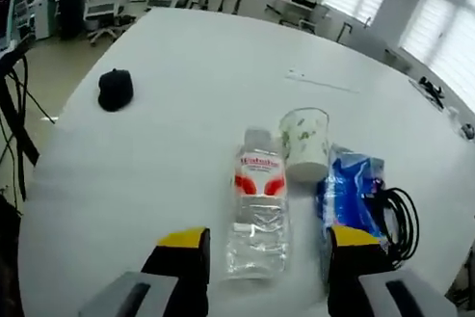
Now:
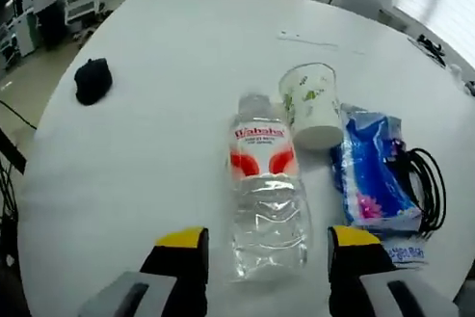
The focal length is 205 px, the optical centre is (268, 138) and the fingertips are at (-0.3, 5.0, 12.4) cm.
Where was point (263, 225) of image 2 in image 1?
[255, 235]
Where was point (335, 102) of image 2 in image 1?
[325, 143]
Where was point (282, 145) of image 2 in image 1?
[276, 175]
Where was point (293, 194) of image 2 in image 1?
[281, 213]
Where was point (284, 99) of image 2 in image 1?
[282, 136]
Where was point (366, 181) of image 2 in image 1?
[344, 212]
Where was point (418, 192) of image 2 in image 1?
[392, 225]
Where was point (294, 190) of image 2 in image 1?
[282, 210]
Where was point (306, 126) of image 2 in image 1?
[298, 161]
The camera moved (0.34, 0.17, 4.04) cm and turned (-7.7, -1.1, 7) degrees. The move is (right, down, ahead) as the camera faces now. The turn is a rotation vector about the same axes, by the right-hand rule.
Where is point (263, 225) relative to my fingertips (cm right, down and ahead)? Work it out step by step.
Match in image 1: (255, 235)
Lens distortion: too large to triangulate
Estimated depth ≈ 11.9 cm
Right of the camera ≈ -0.3 cm
Down from the camera ≈ 5.4 cm
From the fingertips = (right, down, depth) − fingertips = (-0.3, 5.4, 11.9) − (-0.3, 5.0, 12.4) = (0.0, 0.4, -0.5) cm
Between the fingers? yes
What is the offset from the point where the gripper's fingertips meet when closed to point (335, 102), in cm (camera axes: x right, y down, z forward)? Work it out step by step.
Match in image 1: (325, 143)
Lens distortion: small
Corrected for the turn = (325, 143) rotated by (7.7, 1.1, -7) degrees = (328, 108)
Shift in x = 328 − 335 = -7 px, too small to triangulate
Estimated depth ≈ 19.6 cm
Right of the camera ≈ 6.8 cm
Down from the camera ≈ -3.7 cm
From the fingertips = (right, down, depth) − fingertips = (6.8, -3.7, 19.6) − (-0.3, 5.0, 12.4) = (7.1, -8.7, 7.2) cm
Between the fingers? no
